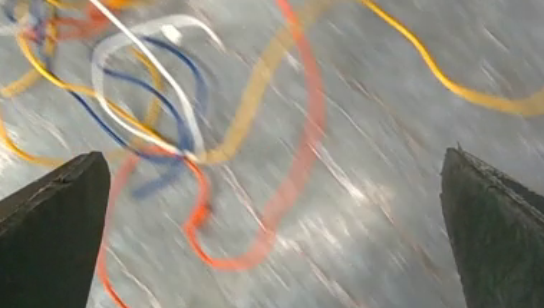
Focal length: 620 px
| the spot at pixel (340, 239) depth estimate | 10.3 inches |
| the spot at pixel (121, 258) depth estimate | 11.7 inches |
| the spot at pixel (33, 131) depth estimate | 11.8 inches |
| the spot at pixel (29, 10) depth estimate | 11.4 inches |
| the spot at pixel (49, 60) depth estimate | 11.5 inches |
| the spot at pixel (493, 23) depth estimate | 9.0 inches |
